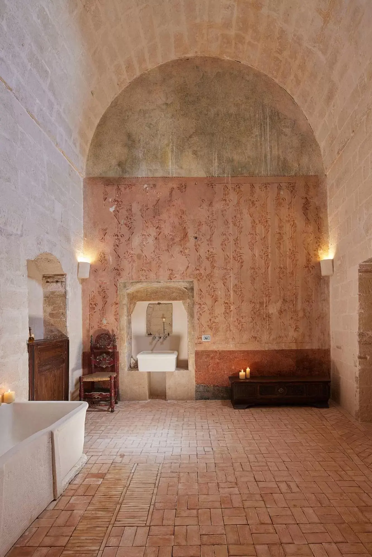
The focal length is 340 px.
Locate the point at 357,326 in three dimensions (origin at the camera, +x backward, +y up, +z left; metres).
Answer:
(-4.97, -0.69, -2.48)

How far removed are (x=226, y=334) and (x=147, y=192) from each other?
2943 millimetres

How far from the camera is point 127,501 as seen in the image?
3.00 meters

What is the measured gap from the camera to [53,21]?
4137mm

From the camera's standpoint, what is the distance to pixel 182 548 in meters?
2.42

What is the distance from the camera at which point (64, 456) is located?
326 centimetres

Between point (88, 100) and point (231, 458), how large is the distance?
5635mm

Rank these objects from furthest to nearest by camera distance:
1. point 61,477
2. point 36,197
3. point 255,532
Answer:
point 36,197, point 61,477, point 255,532

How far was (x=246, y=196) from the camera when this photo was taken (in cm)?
622

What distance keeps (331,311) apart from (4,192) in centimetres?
530

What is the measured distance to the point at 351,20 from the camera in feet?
13.6

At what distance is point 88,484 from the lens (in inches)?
129

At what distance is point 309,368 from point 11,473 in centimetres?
499

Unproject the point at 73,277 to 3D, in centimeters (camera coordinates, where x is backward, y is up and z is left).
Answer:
(-583, 1, 191)

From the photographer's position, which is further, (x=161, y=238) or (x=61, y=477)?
(x=161, y=238)

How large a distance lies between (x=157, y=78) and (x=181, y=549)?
6.83 meters

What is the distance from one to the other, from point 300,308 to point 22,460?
4903mm

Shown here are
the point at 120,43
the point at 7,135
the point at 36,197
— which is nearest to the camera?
the point at 7,135

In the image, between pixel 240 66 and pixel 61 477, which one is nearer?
pixel 61 477

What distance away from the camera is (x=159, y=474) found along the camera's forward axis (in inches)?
138

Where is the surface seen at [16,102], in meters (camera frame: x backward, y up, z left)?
(-3.89, 1.99, 1.92)

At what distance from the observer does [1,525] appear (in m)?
2.32

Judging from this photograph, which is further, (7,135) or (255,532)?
(7,135)
